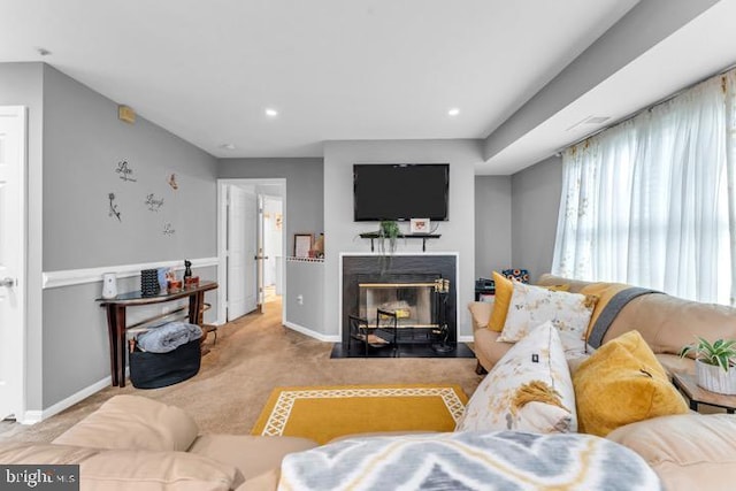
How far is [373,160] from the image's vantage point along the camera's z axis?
12.6ft

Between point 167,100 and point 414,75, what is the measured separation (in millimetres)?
2121

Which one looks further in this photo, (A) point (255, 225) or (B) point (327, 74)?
(A) point (255, 225)

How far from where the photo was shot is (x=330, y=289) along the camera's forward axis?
12.7 feet

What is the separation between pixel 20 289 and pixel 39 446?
7.75 feet

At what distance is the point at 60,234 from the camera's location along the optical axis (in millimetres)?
2350

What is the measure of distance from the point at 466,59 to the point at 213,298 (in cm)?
406

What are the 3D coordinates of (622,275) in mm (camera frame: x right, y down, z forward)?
(2138, 251, 2734)

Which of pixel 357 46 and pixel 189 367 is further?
pixel 189 367

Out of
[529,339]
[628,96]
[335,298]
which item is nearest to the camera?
[529,339]

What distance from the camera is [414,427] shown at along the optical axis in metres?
2.09

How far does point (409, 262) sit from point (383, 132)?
59.1 inches

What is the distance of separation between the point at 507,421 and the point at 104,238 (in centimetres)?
322

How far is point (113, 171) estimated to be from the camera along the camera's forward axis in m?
2.82

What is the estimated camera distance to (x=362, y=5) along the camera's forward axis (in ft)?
5.56

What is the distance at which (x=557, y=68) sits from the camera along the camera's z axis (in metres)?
2.31

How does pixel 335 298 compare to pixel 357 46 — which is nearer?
pixel 357 46

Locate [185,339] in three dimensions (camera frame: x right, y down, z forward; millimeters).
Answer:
(-1588, 822, 2838)

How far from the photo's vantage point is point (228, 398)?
250cm

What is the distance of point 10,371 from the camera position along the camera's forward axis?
2.18 metres

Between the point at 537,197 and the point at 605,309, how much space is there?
7.41ft

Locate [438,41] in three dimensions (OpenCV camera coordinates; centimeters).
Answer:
(44, -125, 201)

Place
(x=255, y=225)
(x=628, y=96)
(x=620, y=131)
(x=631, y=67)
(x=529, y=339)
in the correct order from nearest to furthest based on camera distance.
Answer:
(x=529, y=339) → (x=631, y=67) → (x=628, y=96) → (x=620, y=131) → (x=255, y=225)
